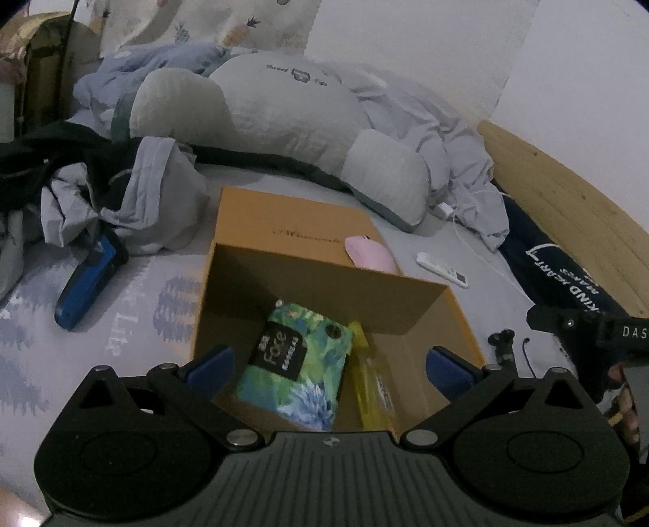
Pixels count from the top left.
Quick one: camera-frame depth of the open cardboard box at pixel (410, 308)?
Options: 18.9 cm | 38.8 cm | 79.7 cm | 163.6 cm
38.8 cm
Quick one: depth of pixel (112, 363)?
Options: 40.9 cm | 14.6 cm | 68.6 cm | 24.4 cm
24.4 cm
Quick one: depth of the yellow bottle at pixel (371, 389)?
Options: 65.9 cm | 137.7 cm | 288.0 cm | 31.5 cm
31.5 cm
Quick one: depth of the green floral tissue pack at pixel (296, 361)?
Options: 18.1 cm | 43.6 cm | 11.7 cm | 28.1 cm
28.1 cm
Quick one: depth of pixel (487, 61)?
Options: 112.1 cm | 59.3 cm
112.1 cm
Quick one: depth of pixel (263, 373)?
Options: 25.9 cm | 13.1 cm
25.9 cm
